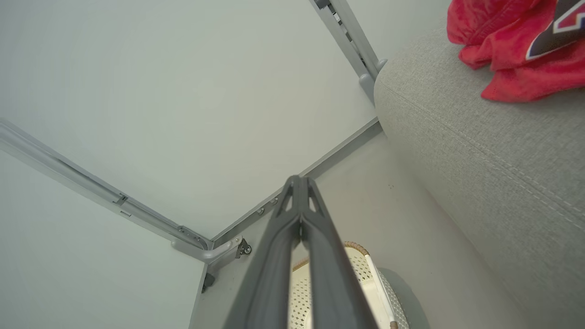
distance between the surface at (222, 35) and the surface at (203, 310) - 98.9 centimeters
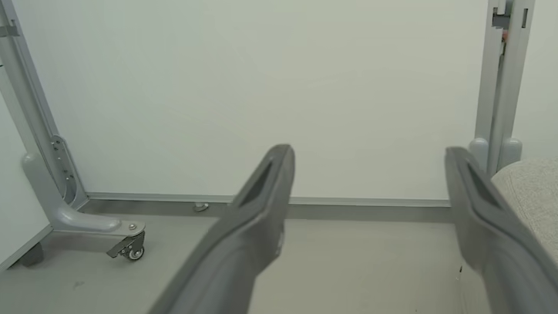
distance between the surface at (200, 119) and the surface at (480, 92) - 58.2 centimeters
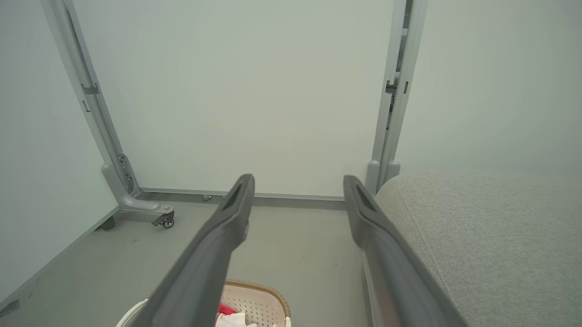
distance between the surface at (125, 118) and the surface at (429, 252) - 95.5 centimeters
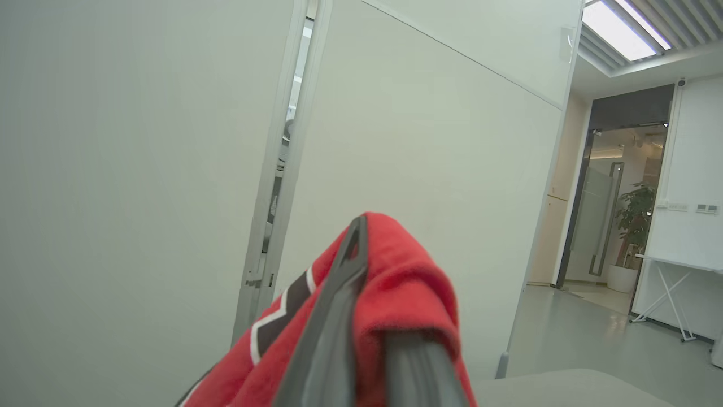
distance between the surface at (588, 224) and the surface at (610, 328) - 159.3 centimeters
